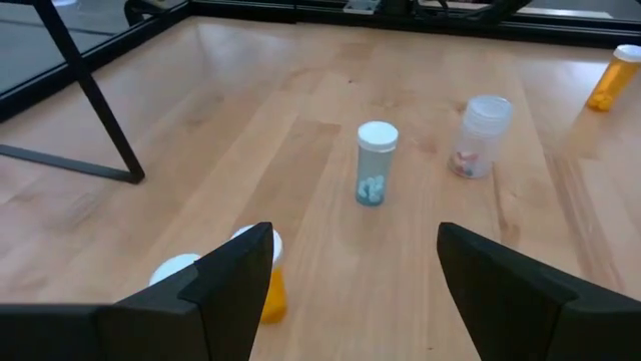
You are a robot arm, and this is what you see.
If a tracker's offset is estimated x minus true x (rightward positive), and it put the estimate on the slim pale blue bottle @ column 377, row 131 when the truth was the small orange bottle @ column 624, row 65, is the offset positive or negative?
A. positive
B. negative
Answer: B.
To swap the small orange bottle @ column 624, row 65 and the slim pale blue bottle @ column 377, row 131, which way should someone at the camera slide the small orange bottle @ column 624, row 65, left or right?
A. left
B. right
Answer: A.
